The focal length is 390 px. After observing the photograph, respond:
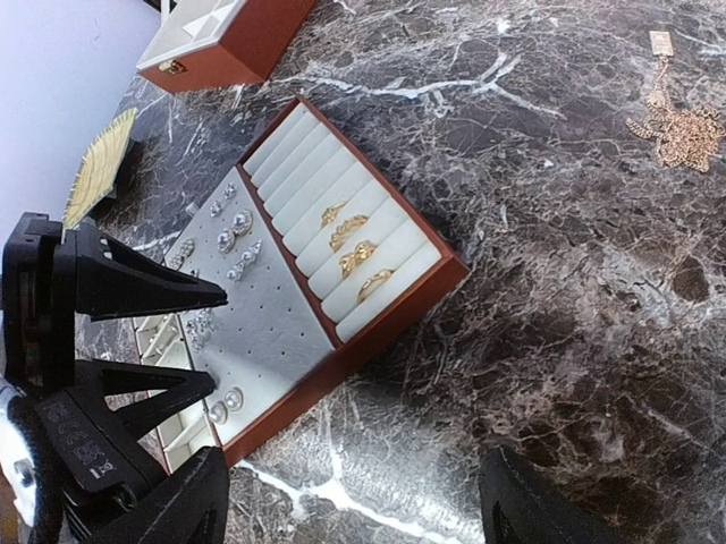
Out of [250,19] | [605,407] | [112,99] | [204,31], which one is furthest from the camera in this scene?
[112,99]

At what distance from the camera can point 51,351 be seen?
0.359 ft

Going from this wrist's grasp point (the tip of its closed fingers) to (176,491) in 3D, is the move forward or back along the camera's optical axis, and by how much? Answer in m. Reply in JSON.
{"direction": "back", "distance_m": 0.024}

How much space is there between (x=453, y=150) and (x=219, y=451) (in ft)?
0.537

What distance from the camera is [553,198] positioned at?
14.7 cm

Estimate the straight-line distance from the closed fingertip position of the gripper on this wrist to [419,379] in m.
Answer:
0.072

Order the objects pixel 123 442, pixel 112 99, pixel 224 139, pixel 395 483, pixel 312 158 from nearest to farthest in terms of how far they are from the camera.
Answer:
pixel 123 442
pixel 395 483
pixel 312 158
pixel 224 139
pixel 112 99

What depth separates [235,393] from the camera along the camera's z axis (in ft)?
0.596

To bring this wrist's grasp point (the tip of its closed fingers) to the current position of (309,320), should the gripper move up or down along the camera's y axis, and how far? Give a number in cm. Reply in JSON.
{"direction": "up", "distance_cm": 3.1}

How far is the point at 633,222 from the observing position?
125 millimetres

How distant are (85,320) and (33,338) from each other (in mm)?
369

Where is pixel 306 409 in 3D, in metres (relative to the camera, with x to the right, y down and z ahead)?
(-0.023, 0.068, 0.185)

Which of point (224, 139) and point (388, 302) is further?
point (224, 139)

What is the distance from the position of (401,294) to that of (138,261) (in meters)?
0.119

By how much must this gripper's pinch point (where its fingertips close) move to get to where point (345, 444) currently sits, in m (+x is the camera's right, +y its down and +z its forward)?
(-0.004, 0.028, 0.076)

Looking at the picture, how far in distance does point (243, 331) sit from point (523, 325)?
13.4 centimetres

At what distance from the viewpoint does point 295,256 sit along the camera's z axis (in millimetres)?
190

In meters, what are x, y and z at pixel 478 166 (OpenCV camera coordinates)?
(0.059, -0.050, 0.171)

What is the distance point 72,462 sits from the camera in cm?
6.6

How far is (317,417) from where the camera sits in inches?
7.19

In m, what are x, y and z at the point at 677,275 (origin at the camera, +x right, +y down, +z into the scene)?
(0.122, 0.001, 0.110)

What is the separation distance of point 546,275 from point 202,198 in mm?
262

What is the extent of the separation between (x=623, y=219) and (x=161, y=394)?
0.712 feet

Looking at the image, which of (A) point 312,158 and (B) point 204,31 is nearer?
(A) point 312,158

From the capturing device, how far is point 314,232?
0.609 ft

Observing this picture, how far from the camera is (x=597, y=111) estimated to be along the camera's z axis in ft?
0.469

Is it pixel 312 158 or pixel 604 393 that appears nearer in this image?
pixel 604 393
